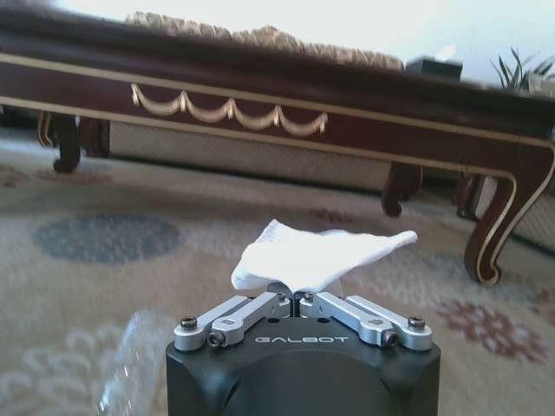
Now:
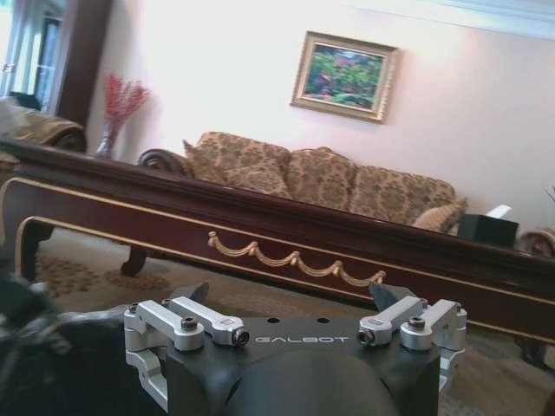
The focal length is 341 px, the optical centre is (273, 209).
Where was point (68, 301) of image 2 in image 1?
out of view
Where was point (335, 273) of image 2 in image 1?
[275, 123]
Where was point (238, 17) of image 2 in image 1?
out of view
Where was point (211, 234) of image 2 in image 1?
[133, 89]
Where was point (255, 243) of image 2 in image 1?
[185, 96]
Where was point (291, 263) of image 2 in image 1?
[228, 116]
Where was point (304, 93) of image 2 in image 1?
out of view
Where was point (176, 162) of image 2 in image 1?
hidden
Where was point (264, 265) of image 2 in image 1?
[199, 122]
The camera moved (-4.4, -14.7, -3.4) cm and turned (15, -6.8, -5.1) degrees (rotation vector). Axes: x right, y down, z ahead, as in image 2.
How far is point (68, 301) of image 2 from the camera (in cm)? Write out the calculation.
Match in image 1: out of view, so can't triangulate
Depth by eye ≈ 118.2 cm
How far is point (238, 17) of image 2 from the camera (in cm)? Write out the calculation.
Match in image 1: out of view, so can't triangulate
Depth by eye ≈ 296.8 cm
